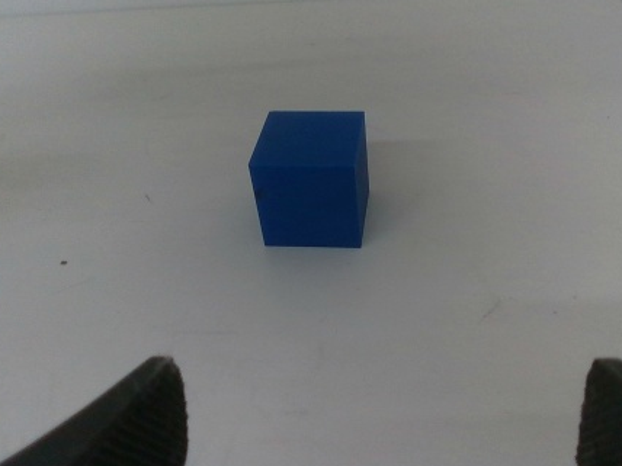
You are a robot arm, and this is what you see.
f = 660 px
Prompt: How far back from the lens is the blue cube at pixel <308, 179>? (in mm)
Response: Roughly 312 mm.

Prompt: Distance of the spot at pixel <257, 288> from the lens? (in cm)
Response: Roughly 31.8 cm.

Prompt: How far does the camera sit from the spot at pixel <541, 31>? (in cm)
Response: I'd say 51.8 cm.

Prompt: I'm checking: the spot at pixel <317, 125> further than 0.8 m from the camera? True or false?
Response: False

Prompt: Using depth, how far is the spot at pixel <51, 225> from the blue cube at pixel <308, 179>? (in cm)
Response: Straight line: 15.7 cm.

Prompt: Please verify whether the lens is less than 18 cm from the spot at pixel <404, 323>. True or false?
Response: False

